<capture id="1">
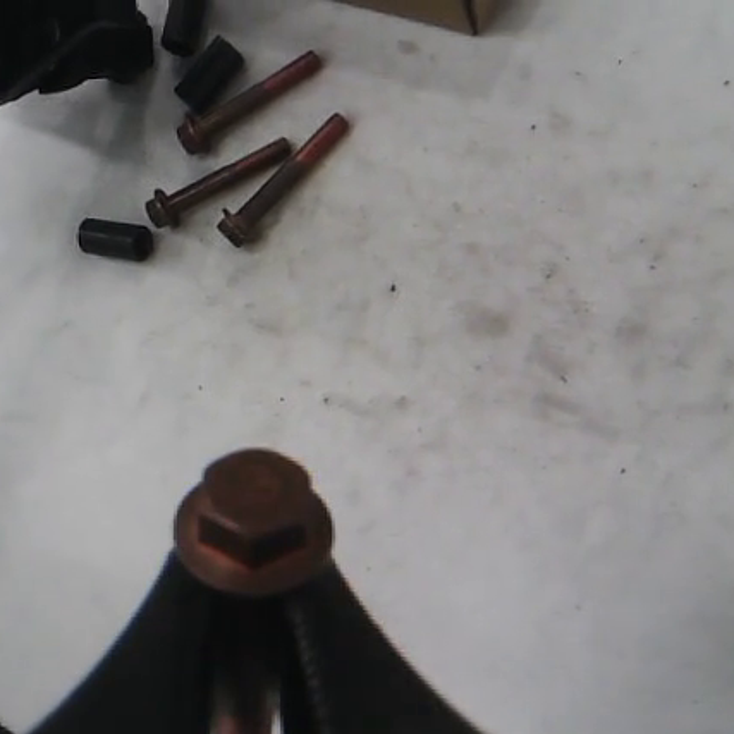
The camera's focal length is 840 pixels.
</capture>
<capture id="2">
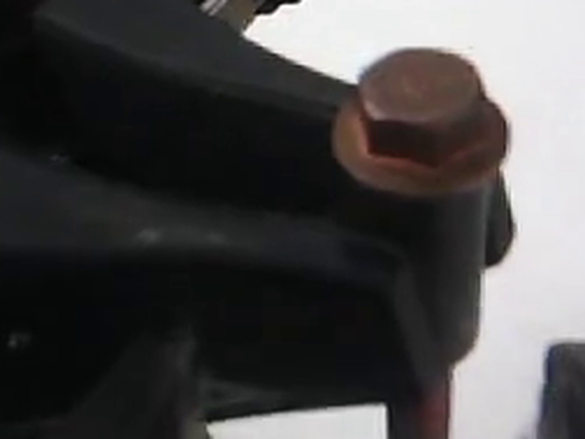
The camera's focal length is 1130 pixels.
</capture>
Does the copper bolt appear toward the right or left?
right
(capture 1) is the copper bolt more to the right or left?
left
